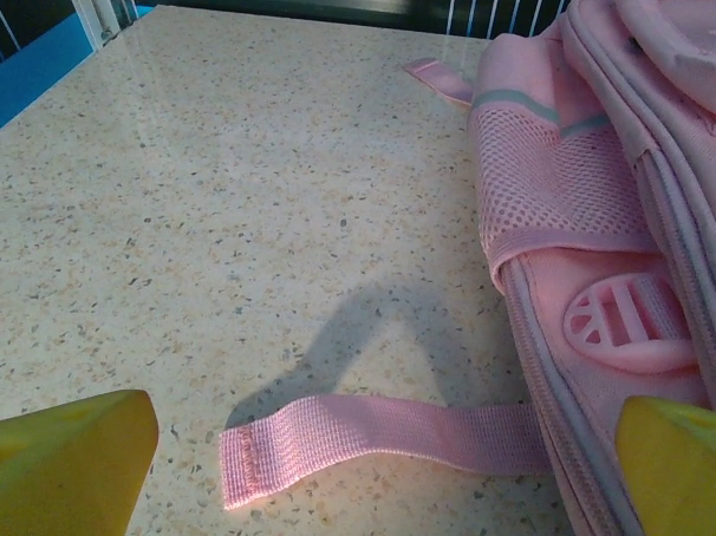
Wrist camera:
L/R offset from the gripper to the loose pink strap @ x=378, y=436 (cm): left: 0.2
fingertip distance (the bag @ x=614, y=206) (cm): 12.9
Own-frame vertical gripper shift toward the loose pink strap @ x=378, y=436: down
